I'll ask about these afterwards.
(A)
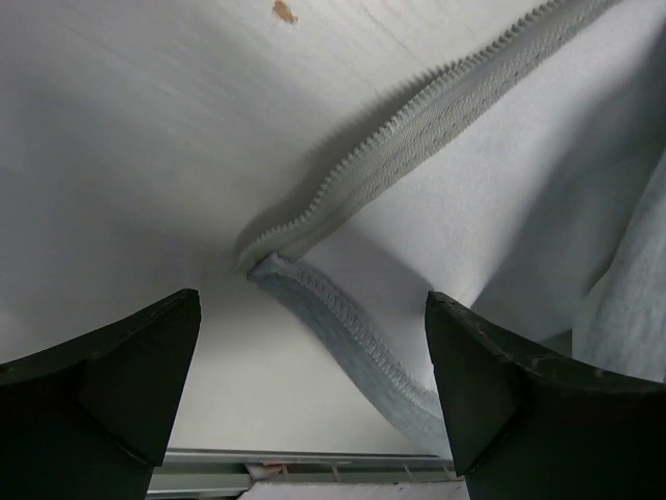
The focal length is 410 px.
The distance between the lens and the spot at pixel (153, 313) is 11.7 centimeters.
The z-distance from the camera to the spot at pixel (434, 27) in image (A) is 11.5 centimeters.
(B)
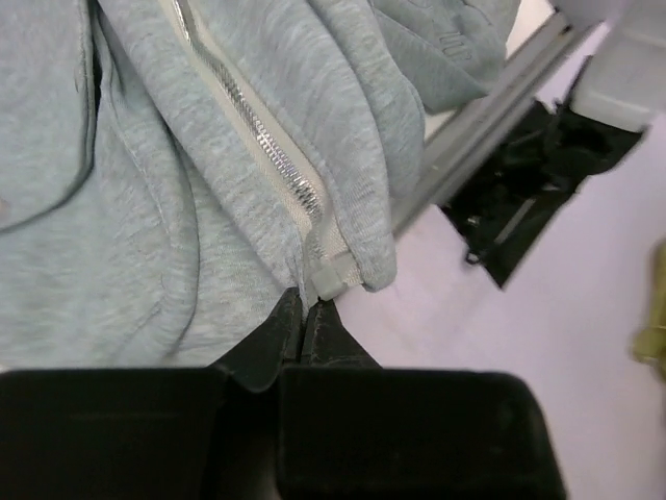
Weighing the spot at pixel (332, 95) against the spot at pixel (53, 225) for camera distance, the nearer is the spot at pixel (332, 95).
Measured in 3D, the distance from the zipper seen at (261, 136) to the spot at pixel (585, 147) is 28.2 centimeters.
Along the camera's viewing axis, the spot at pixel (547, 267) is 46.8 centimeters out.
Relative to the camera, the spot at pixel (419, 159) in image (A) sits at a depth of 13.5 centimeters.
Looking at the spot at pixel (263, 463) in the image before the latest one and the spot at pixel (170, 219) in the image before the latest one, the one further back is the spot at pixel (263, 463) in the image before the latest one.
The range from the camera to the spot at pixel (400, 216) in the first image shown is 14.6 centimeters.
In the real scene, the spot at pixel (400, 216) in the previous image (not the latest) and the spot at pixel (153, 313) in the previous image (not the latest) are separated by 8.7 centimeters, point to point.
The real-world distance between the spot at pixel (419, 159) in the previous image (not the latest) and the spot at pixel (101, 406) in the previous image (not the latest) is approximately 11.3 centimeters.
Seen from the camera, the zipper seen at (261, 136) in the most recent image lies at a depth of 21.1 centimeters.
